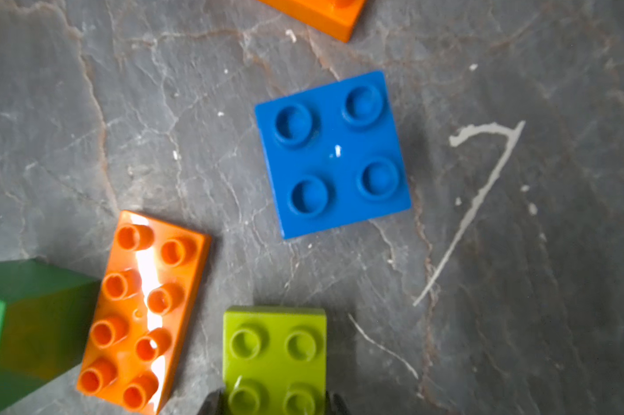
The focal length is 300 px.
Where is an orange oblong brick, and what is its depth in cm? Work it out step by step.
Location: (144, 312)
Endpoints: (117, 404), (167, 222)
Size in pixels = √((167 - 117)² + (404 - 222)²) = 189 px
Physical size ≈ 6.3 cm
Distance = focal length · physical size / size in pixels = 300 · 6.3 / 189 = 10.0 cm
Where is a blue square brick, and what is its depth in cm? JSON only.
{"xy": [331, 154], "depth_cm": 7.2}
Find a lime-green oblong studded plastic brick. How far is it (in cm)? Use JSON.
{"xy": [274, 359], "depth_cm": 8.6}
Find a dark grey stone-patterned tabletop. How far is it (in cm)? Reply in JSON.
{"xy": [558, 248], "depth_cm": 10.1}
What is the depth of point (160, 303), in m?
0.103
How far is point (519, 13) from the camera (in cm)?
10.0
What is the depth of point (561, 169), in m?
0.100
